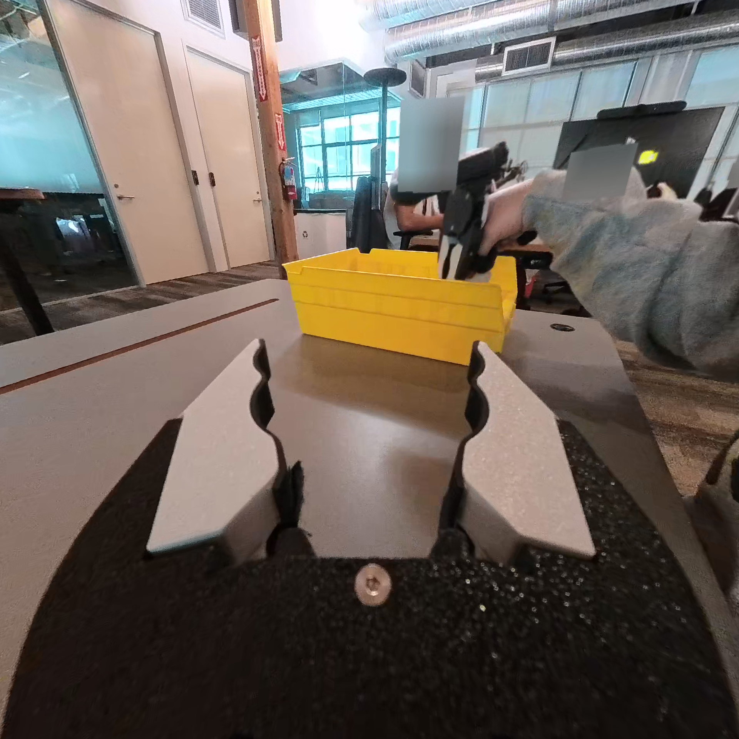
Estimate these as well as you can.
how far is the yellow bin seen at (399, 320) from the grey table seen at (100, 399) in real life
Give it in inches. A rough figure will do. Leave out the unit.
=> 13
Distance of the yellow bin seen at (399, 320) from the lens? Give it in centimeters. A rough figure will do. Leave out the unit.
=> 38
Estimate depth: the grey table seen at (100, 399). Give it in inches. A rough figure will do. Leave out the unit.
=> 12
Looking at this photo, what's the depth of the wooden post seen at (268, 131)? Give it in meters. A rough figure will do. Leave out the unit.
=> 3.11
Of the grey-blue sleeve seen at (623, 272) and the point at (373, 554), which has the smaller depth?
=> point at (373, 554)
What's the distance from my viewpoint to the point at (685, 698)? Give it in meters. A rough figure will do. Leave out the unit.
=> 0.04
